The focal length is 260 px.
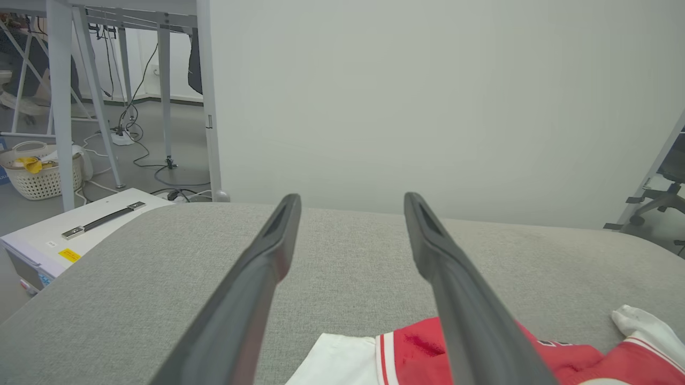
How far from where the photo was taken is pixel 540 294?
0.32m

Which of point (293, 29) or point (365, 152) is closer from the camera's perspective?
point (293, 29)

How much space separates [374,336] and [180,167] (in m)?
1.32

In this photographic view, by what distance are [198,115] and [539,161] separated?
2405 millimetres

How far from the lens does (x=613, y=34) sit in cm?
54.7

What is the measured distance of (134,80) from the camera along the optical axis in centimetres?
211.9

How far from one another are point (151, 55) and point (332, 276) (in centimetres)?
270.1

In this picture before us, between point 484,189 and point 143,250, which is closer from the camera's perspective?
point 143,250

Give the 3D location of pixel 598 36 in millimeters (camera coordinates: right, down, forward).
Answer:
(574, -333, 549)

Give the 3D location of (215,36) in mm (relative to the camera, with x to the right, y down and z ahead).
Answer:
(-273, -321, 554)

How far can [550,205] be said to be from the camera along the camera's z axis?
2.375ft

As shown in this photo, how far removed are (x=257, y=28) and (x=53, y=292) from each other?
0.55 m

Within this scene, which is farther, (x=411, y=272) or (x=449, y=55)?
(x=449, y=55)

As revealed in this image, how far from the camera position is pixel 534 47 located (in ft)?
1.83

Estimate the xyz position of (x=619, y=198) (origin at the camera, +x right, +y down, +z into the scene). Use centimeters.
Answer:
(80.2, 3.8, 71.9)

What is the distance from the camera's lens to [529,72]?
0.58 meters

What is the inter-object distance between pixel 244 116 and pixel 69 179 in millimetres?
640

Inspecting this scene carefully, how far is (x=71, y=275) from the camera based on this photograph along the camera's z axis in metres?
0.28

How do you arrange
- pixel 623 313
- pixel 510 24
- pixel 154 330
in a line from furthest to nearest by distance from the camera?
pixel 510 24, pixel 623 313, pixel 154 330

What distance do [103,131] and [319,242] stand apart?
109.7 centimetres

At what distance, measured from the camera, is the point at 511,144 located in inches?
25.56

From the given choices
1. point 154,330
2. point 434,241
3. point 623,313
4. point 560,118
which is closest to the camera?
point 434,241

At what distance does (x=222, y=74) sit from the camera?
0.58m
